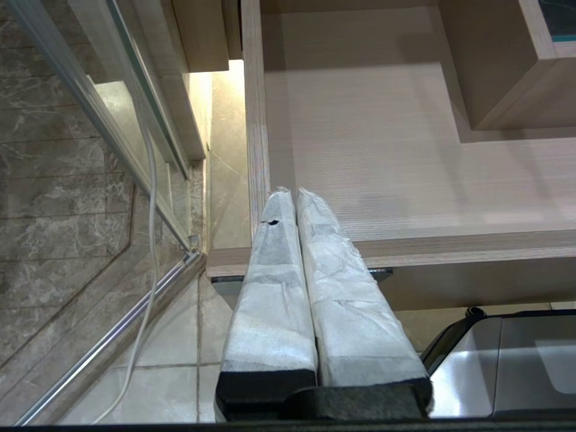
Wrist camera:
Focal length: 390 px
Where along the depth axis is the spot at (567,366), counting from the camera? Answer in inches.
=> 16.0
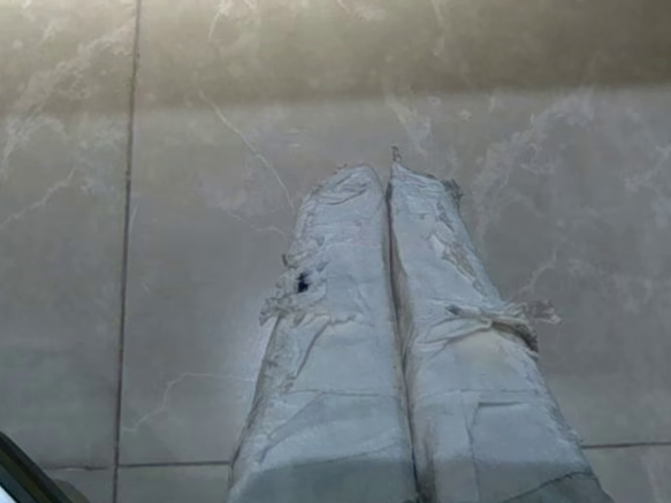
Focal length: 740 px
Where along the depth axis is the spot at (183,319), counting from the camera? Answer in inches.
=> 26.1
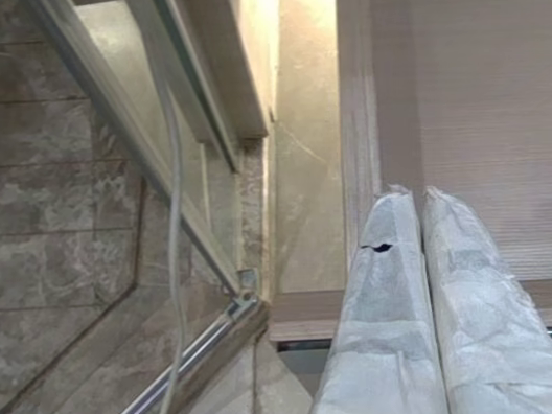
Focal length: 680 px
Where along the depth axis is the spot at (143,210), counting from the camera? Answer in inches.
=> 29.0
